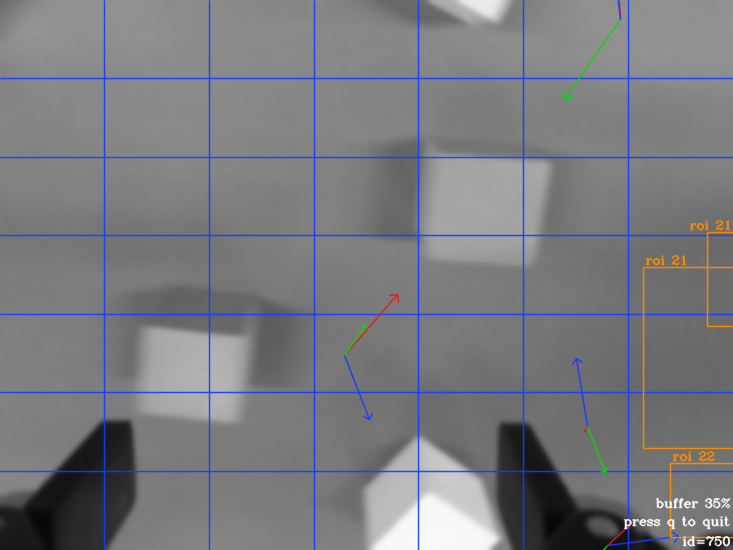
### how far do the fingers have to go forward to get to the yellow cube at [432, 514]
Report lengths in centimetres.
about 22.0 cm

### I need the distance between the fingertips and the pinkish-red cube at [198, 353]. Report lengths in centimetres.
about 21.4 cm

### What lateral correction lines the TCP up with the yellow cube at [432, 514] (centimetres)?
6.1 cm right

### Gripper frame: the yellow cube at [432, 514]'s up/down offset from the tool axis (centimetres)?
14.5 cm down

